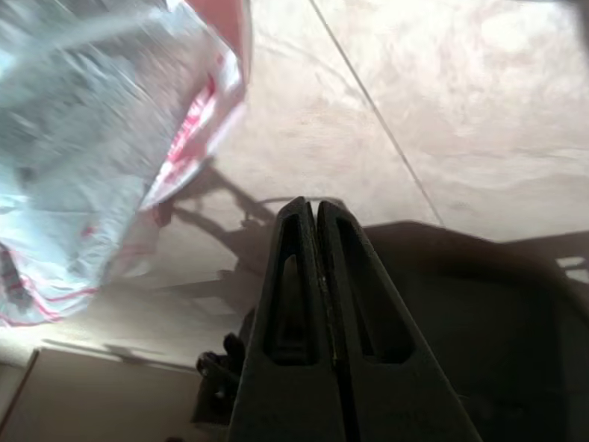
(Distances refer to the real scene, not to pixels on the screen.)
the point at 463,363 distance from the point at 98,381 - 1.230 m
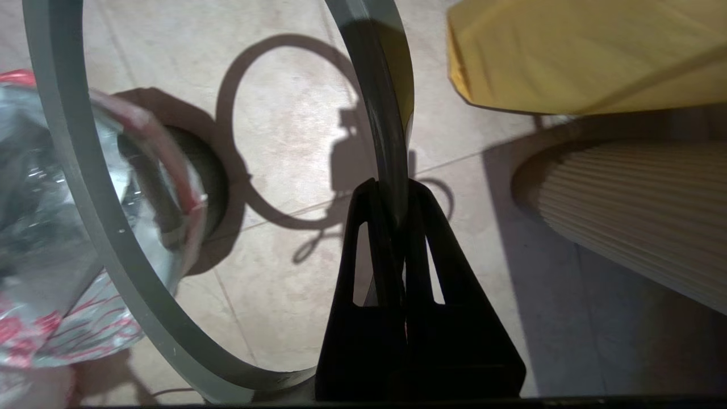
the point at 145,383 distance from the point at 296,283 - 0.328 m
